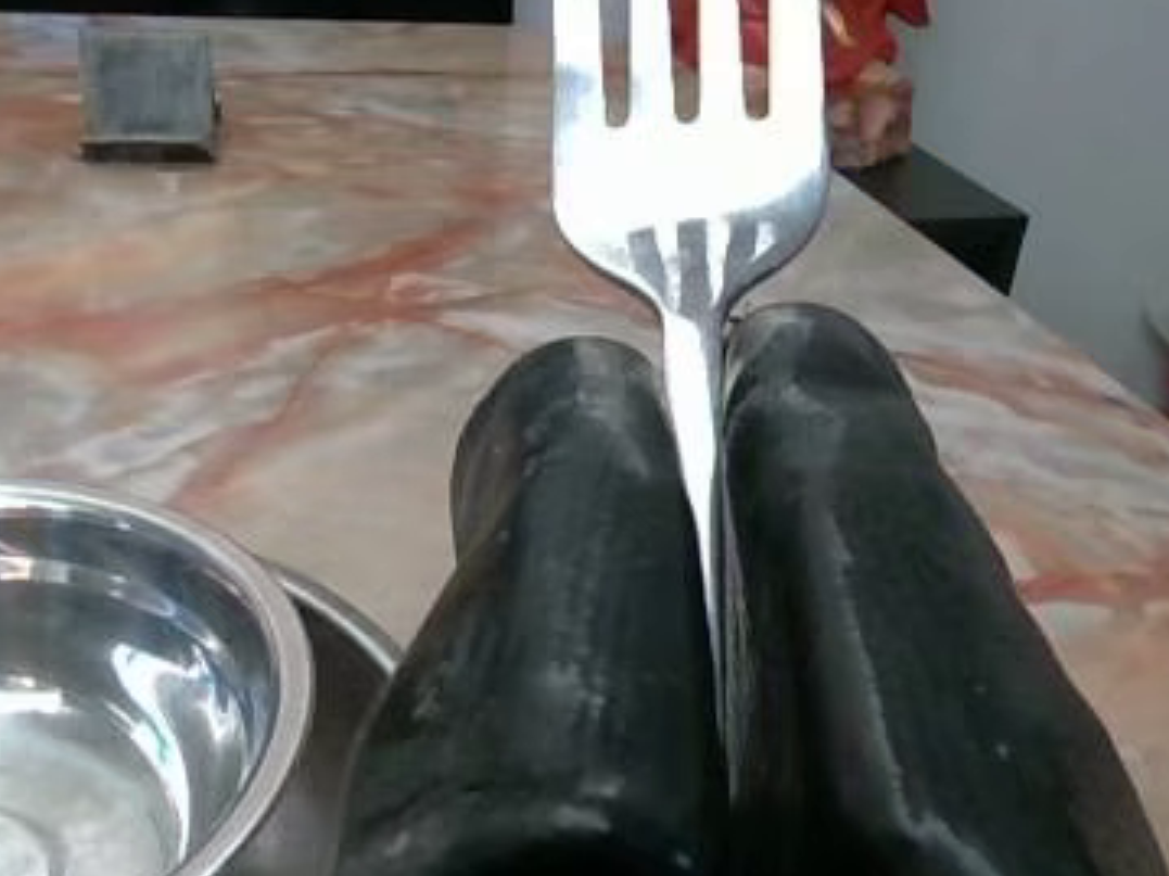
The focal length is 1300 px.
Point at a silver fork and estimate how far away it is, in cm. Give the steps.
Pixel: (685, 210)
Edges: (568, 237), (805, 237)
Span in the image = 805 - 568 = 237 px
Real span: about 2.0 cm
Depth = focal length * real span / span in the image = 1300 * 2.0 / 237 = 11.0 cm
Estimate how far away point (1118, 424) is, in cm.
46.7
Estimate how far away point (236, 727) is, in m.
0.234
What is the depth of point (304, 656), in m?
0.234
